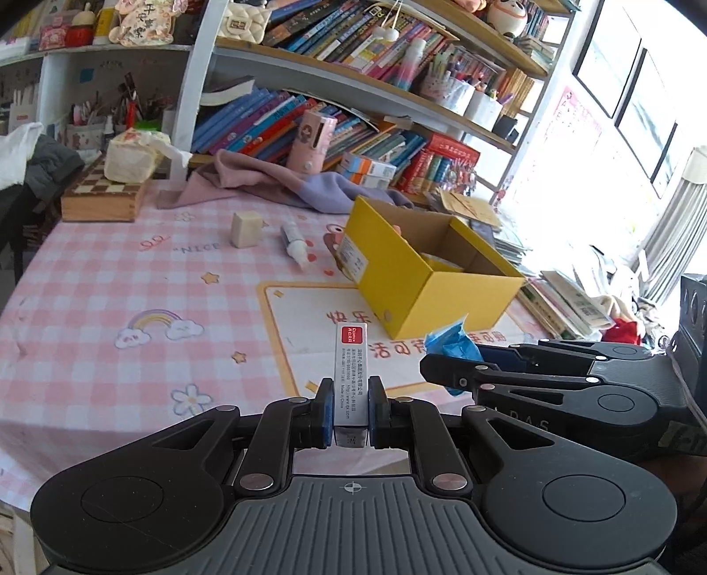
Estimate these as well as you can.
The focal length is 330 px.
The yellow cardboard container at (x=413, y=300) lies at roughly 41.7 cm from the camera.
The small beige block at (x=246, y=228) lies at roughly 48.8 cm from the camera.
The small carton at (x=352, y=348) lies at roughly 14.2 cm from the camera.
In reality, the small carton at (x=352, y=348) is 1.3 cm wide.
